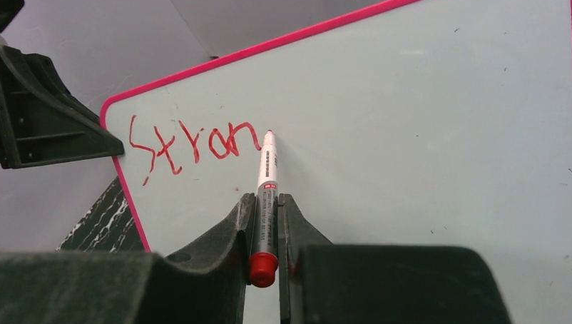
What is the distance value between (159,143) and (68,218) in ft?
1.70

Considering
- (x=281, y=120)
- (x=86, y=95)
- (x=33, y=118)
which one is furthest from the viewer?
(x=86, y=95)

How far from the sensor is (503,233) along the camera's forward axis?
19.8 cm

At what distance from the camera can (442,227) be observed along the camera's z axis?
0.686 feet

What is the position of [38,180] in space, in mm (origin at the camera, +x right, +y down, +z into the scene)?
(-480, 37, 587)

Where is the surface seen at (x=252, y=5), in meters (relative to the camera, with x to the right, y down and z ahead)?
(-0.072, -0.337, 0.665)

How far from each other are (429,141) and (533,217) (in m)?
0.08

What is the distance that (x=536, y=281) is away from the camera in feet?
0.65

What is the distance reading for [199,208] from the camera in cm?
27.2

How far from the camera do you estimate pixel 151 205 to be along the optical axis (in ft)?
0.95

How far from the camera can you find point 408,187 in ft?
0.69

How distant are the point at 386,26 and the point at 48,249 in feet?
2.42

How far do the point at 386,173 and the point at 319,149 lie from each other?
49 millimetres

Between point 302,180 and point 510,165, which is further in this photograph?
point 302,180

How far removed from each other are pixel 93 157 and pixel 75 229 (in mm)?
421

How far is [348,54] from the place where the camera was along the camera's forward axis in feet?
0.65

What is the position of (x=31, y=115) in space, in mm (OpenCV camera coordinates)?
(-218, -39, 259)

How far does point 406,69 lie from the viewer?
7.45 inches

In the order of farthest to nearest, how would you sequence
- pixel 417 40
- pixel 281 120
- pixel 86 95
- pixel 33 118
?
pixel 86 95, pixel 33 118, pixel 281 120, pixel 417 40

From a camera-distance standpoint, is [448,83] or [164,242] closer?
[448,83]

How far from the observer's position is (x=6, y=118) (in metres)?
0.25

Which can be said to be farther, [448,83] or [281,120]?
[281,120]

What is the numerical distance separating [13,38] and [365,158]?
65.5cm
